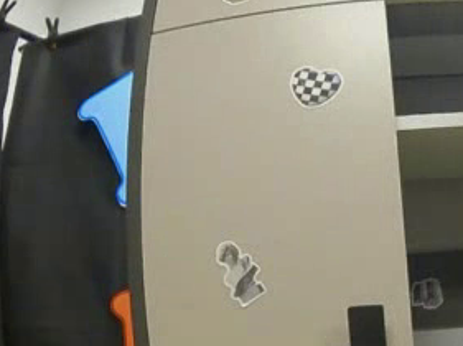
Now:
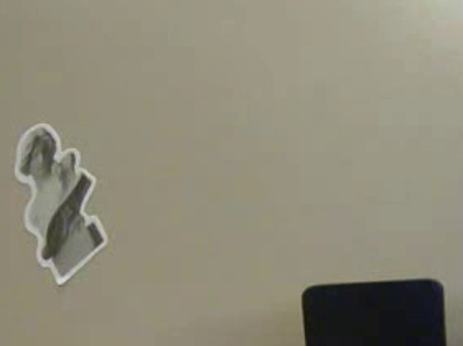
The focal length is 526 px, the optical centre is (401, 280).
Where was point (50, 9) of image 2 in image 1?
[201, 177]
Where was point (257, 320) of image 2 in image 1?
[312, 327]
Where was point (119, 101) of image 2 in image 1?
[247, 231]
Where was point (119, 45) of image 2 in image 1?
[243, 202]
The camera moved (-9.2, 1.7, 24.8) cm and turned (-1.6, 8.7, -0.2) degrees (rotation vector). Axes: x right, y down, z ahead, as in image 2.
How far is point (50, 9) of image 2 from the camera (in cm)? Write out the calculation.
In image 1: (201, 177)
Lens distortion: too large to triangulate
Depth by eye ≈ 16.5 cm
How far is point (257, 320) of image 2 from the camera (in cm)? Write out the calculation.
In image 1: (312, 327)
Lens distortion: too large to triangulate
Depth by eye ≈ 18.3 cm
